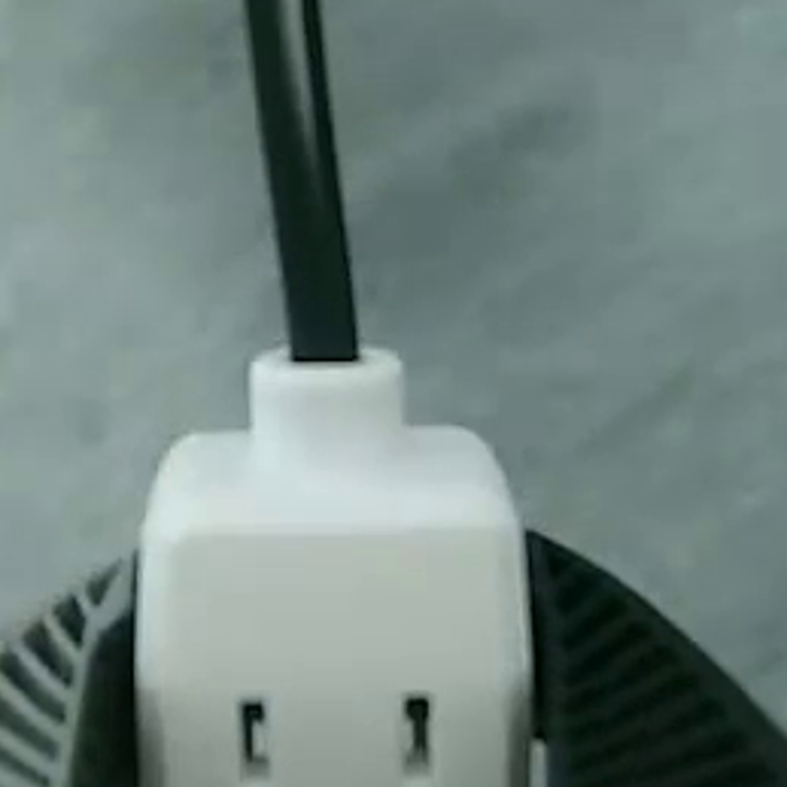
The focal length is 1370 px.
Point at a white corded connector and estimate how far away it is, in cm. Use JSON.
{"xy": [335, 569], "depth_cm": 10.7}
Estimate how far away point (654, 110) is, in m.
0.201
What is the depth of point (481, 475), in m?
0.112
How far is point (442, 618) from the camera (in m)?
0.107
